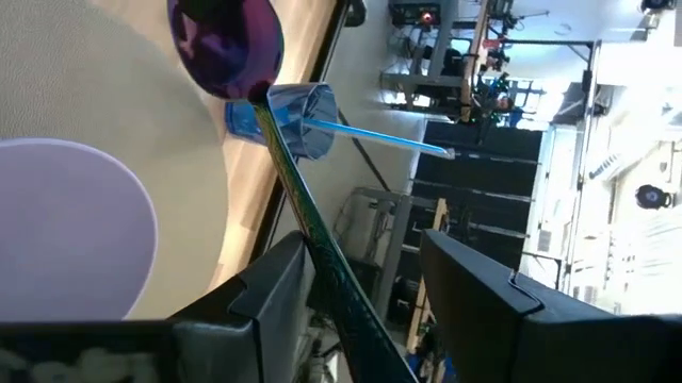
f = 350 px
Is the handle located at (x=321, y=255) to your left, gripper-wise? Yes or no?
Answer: yes
